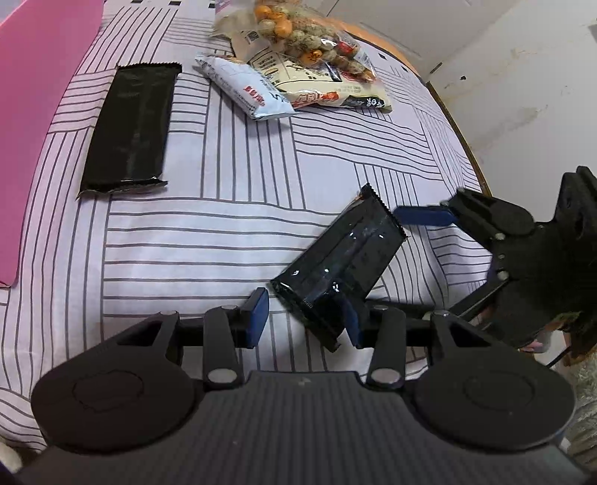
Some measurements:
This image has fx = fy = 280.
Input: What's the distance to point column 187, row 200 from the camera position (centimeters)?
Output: 15.7 cm
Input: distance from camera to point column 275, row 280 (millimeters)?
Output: 155 mm
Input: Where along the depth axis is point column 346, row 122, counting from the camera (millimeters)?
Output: 254 mm
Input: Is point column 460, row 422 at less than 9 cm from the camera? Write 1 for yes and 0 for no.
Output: 1
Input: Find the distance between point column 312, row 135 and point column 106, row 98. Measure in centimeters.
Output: 16.8 cm
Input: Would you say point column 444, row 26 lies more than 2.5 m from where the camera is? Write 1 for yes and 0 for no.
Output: 0
